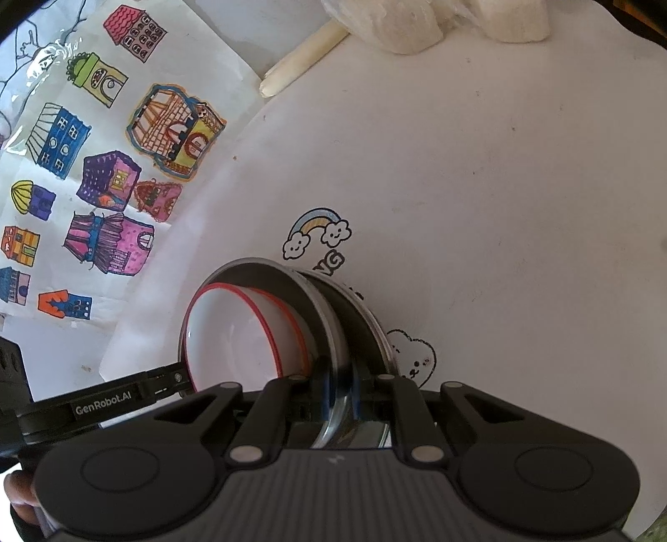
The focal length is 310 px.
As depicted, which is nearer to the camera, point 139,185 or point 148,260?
point 139,185

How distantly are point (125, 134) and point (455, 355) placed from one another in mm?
329

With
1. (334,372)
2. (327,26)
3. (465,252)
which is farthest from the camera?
(327,26)

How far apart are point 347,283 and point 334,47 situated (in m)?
0.246

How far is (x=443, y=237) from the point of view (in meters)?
0.187

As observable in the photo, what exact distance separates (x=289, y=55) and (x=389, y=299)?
0.878 feet

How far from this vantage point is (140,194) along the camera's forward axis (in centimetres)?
26.3

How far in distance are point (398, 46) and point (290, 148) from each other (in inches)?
5.53

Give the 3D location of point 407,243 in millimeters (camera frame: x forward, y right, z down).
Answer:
(197, 46, -30)

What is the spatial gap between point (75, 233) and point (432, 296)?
0.340 metres

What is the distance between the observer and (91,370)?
13.61 inches

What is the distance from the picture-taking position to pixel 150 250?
31.9 centimetres

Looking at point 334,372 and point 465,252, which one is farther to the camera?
point 465,252

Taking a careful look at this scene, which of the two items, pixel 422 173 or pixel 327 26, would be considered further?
pixel 327 26

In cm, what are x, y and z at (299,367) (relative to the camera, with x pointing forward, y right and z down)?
(12.5, -1.6, 3.3)

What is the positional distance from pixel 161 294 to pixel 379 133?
26.8 centimetres

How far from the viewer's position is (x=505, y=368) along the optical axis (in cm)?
15.6

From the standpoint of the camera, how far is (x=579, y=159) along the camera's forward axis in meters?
0.148

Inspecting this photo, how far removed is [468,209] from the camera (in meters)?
0.182

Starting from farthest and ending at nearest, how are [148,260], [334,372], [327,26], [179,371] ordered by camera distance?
1. [148,260]
2. [327,26]
3. [179,371]
4. [334,372]

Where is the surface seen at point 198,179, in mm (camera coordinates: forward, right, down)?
(295, -149, -119)

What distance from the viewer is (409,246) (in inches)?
7.71

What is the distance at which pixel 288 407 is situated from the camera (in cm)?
8.6
